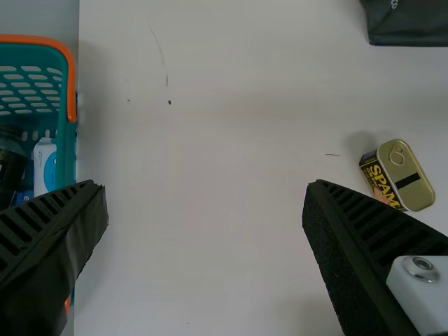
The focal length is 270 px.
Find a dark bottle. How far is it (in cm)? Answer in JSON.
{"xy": [10, 164], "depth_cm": 43.0}
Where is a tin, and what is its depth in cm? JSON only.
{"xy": [406, 175], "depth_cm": 36.8}
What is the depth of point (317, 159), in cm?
41.3
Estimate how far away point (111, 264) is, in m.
0.340
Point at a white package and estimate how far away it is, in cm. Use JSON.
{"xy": [45, 166], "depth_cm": 44.0}
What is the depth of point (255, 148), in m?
0.404
